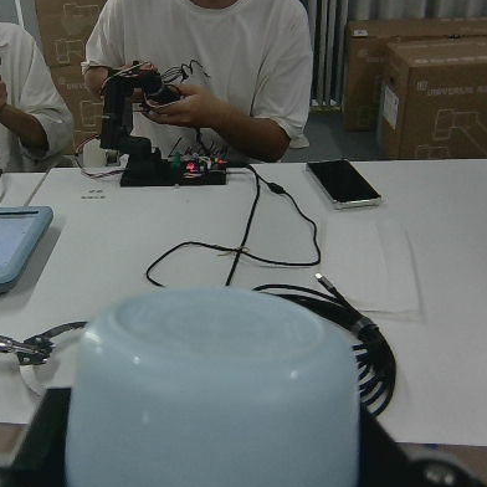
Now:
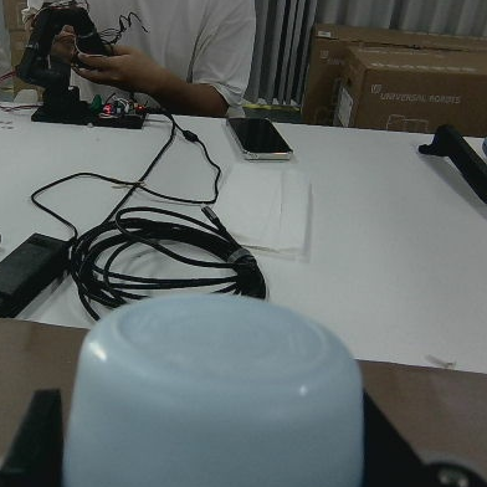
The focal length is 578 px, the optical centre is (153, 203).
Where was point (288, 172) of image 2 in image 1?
[382, 220]
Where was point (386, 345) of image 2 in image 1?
out of view
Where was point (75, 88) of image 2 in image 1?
[156, 150]
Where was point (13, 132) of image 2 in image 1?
[106, 201]
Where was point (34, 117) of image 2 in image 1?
[122, 182]
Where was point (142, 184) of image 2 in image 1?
[244, 249]
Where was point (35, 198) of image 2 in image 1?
[149, 275]
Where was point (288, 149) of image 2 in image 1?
[376, 195]
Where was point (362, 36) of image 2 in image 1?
[399, 31]
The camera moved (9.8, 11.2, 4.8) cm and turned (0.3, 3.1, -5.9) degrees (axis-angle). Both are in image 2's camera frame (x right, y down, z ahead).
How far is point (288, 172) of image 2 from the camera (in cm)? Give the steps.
Same point in image 1: (382, 220)
Lens distortion: small
With the camera's turn undone = (382, 220) rotated by (-0.3, -3.1, 5.9) degrees = (344, 244)
Disparity in y = 244 - 172 = 72 px
Pixels from centre = 244 - 203 = 41 px
Depth = (focal length * move down - pixels from centre * move ahead) / disparity = (578 * 11.2 - 41 * 4.8) / 72 = (6473.6 - 196.8) / 72 = 6276.8 / 72 = 87.2 cm
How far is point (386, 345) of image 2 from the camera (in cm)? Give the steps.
Same point in image 1: out of view, so can't triangulate
Depth by eye ≈ 55.1 cm
